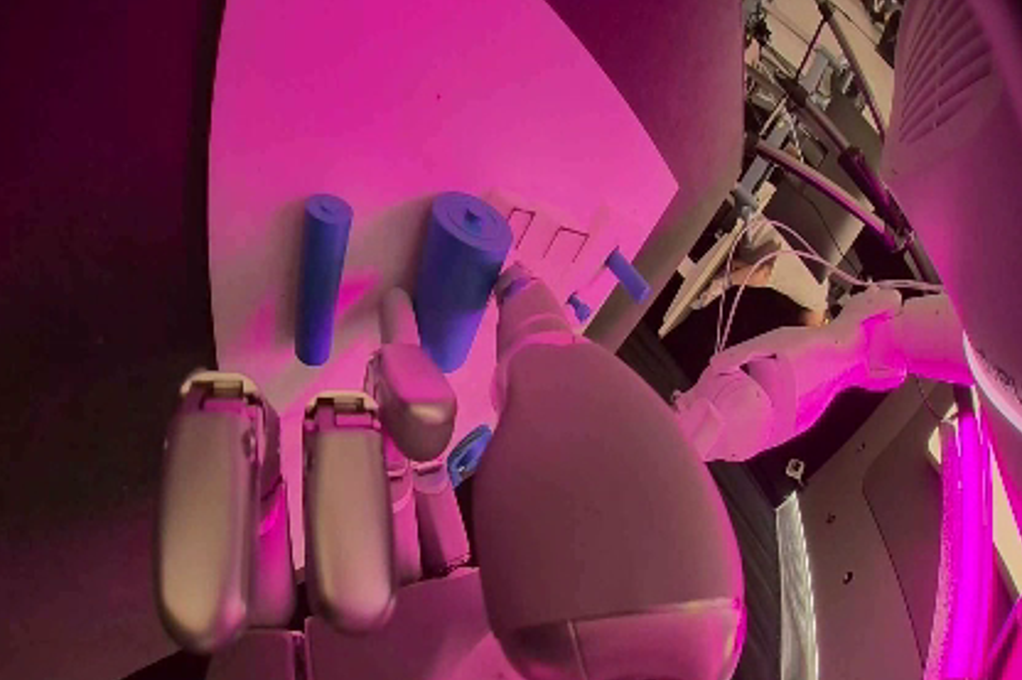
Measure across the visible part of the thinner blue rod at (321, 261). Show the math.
Actual span ≈ 5.1 cm
Edges: (306, 364), (331, 194)
Span in pixels = √((331 - 306)² + (364 - 194)²) = 172 px
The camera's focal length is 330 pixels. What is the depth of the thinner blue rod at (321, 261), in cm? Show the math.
Distance = focal length · actual span / span in pixels = 330 · 5.1 / 172 = 9.8 cm
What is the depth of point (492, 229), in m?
0.12
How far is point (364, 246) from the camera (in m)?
0.12
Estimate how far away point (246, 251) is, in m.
0.09
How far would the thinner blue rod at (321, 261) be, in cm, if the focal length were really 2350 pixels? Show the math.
Distance = focal length · actual span / span in pixels = 2350 · 5.1 / 172 = 69.7 cm
